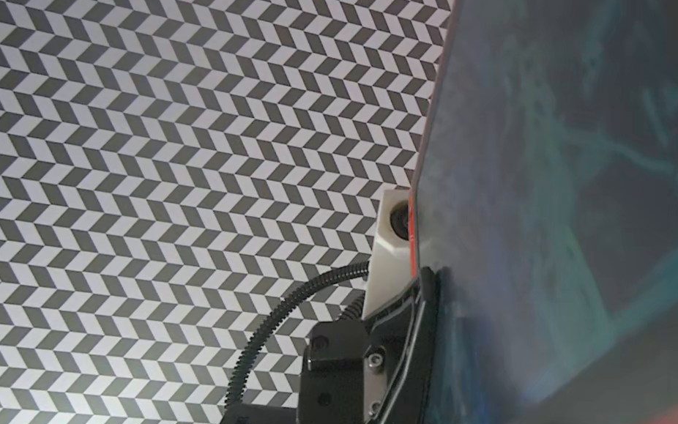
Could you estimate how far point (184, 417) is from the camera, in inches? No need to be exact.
Maybe 30 inches.
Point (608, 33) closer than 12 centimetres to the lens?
Yes
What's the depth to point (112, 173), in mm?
Estimated at 753 millimetres.
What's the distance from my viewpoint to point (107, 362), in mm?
771 millimetres, roughly.
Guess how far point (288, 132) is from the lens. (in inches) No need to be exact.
It's about 29 inches away.
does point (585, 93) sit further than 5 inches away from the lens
No
